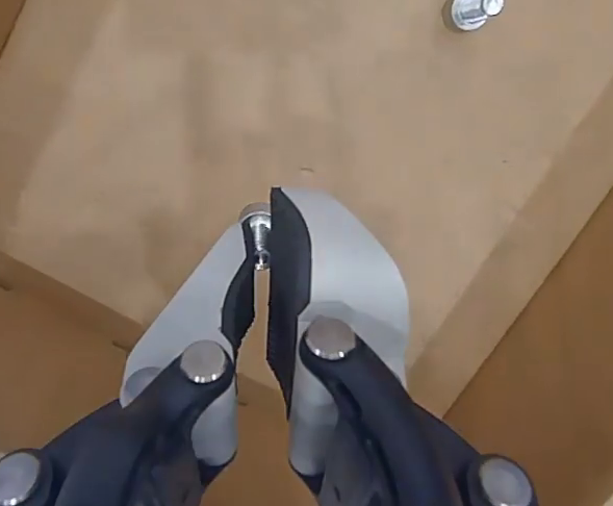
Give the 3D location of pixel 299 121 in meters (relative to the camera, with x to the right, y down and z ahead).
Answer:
(-0.003, -0.043, 0.167)

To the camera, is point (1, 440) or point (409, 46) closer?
point (1, 440)

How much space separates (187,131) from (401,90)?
0.241 ft

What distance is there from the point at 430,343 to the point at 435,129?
81 millimetres

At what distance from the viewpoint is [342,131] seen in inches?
6.68

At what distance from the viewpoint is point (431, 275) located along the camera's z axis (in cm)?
19.1

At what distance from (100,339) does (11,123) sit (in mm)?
80

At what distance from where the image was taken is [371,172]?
175mm

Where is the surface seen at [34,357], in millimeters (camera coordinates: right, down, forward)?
(-84, 33, 154)

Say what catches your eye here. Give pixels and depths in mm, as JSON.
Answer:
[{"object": "small silver fastener", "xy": [252, 219], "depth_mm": 122}]

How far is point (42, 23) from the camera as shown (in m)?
0.145

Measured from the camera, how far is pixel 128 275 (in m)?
0.179

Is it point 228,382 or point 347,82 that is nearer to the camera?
point 228,382

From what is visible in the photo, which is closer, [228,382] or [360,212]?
[228,382]

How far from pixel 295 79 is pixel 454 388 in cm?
13.3

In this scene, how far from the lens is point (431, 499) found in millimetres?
68

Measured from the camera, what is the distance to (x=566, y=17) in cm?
16.4

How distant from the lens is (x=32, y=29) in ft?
0.477
